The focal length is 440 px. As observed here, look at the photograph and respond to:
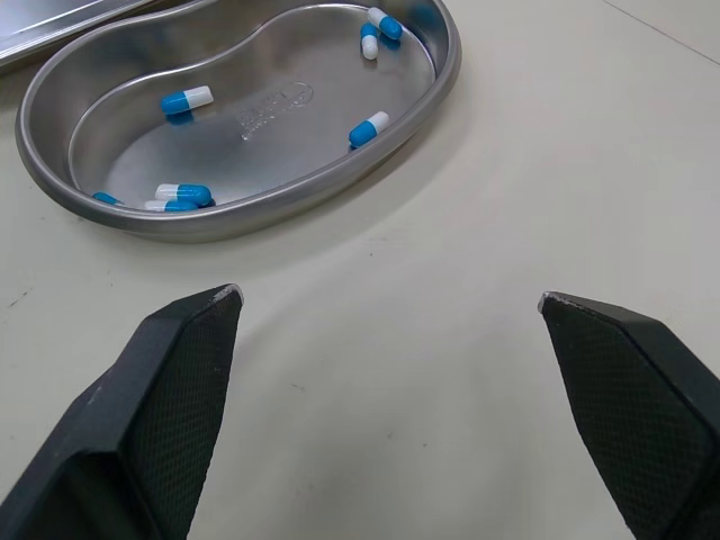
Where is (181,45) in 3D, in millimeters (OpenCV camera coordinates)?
(-79, -99, 192)

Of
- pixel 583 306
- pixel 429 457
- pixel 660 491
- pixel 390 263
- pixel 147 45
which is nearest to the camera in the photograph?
pixel 660 491

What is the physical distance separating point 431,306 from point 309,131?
9.3cm

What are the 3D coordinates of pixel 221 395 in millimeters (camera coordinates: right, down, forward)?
(-27, 24, 86)

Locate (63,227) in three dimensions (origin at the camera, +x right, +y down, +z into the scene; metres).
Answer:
(-0.112, -0.016, 0.164)

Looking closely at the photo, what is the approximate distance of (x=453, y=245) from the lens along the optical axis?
161 mm

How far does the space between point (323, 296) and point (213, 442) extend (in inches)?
2.92

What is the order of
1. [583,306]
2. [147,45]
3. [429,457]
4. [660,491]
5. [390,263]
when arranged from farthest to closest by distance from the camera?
[147,45] → [390,263] → [429,457] → [583,306] → [660,491]

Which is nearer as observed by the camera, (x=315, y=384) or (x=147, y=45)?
(x=315, y=384)

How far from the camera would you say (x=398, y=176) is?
17.6 centimetres

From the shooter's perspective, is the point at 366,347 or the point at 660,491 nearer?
the point at 660,491

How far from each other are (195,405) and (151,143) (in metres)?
0.143

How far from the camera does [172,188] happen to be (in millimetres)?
163

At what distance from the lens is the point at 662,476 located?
0.064 meters

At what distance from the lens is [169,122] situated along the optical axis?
185 mm

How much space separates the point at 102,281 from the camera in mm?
154

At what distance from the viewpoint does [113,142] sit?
179mm

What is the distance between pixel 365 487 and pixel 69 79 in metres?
0.186

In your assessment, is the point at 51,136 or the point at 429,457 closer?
the point at 429,457

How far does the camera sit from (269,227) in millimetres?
162

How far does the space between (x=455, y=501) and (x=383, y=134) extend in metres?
0.119

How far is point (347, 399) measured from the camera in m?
0.132

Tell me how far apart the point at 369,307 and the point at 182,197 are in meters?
0.079
